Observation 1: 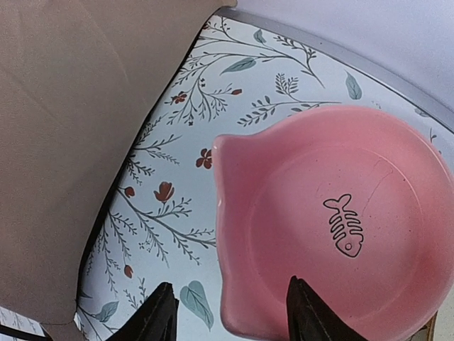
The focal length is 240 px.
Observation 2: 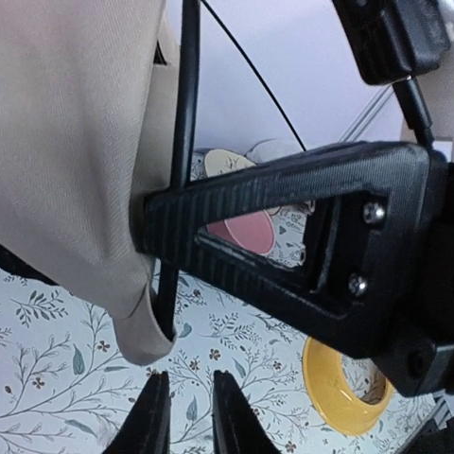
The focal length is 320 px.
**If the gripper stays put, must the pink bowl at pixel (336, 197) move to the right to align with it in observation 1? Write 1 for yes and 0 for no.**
0

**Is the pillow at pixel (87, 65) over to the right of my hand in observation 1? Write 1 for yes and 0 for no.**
0

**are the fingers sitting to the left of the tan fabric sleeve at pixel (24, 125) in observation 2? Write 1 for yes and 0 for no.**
0

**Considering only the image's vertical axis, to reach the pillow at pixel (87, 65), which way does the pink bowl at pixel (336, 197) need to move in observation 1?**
Up.

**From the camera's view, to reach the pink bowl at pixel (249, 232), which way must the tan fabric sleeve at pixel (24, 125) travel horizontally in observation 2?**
Right.

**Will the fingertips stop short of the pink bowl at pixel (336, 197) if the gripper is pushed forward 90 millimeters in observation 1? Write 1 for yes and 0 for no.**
0

